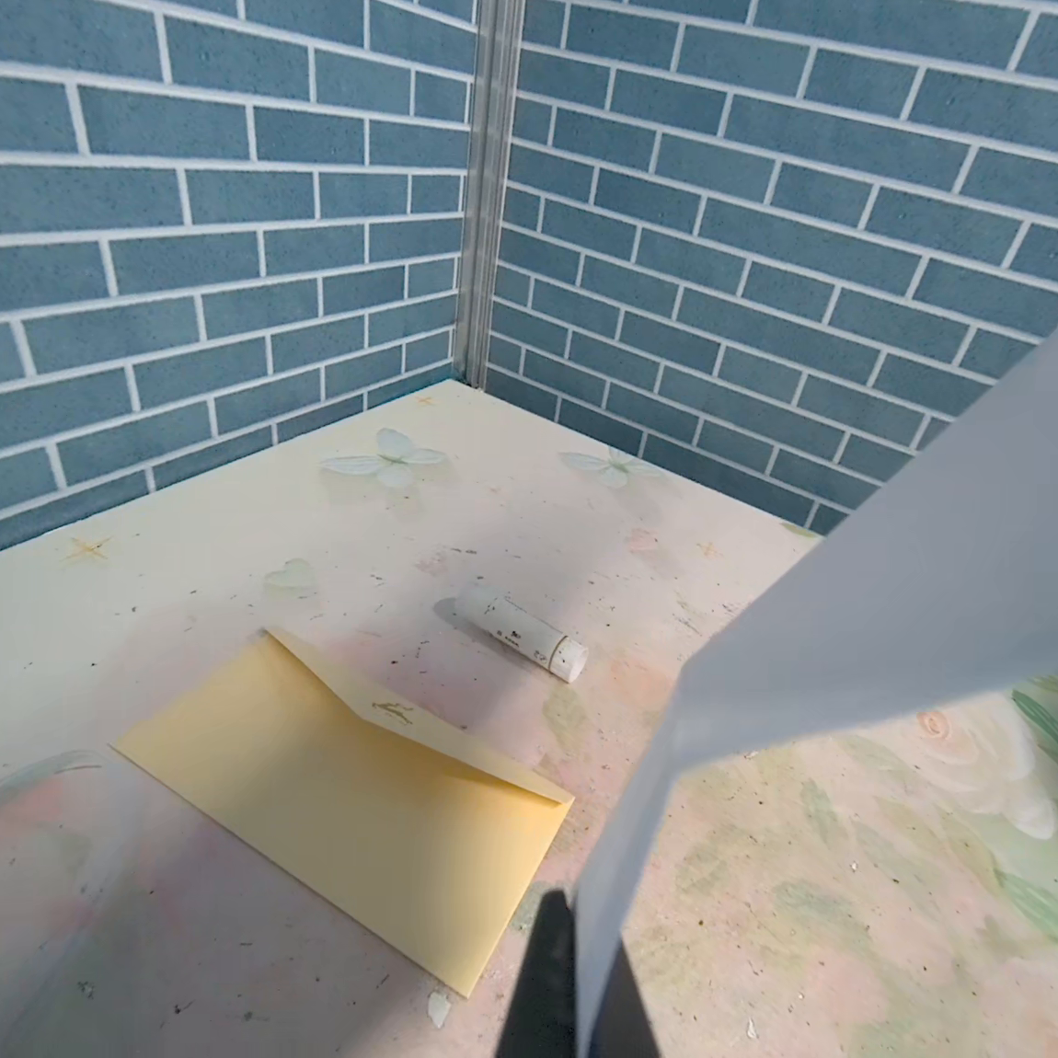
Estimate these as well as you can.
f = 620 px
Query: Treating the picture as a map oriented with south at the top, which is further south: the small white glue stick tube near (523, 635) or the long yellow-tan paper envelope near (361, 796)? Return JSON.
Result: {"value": "the small white glue stick tube"}
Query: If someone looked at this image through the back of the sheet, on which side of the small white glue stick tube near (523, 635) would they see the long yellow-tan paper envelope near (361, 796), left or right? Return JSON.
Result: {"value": "right"}
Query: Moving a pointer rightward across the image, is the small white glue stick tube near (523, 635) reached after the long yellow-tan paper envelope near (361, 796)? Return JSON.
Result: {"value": "yes"}
